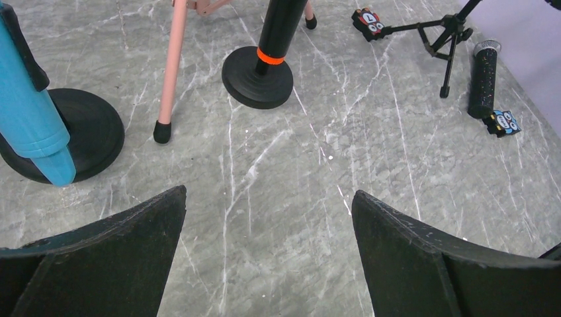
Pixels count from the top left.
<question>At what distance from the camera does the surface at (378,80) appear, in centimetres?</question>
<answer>approx. 52.5 cm</answer>
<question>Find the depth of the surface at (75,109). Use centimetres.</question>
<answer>approx. 31.8 cm</answer>
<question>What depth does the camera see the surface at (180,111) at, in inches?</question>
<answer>approx. 14.9 in</answer>
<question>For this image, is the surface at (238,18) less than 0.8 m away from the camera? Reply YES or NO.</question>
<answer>YES</answer>
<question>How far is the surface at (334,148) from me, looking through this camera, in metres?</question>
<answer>approx. 0.430 m</answer>
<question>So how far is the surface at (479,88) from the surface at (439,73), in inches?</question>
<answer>approx. 3.2 in</answer>
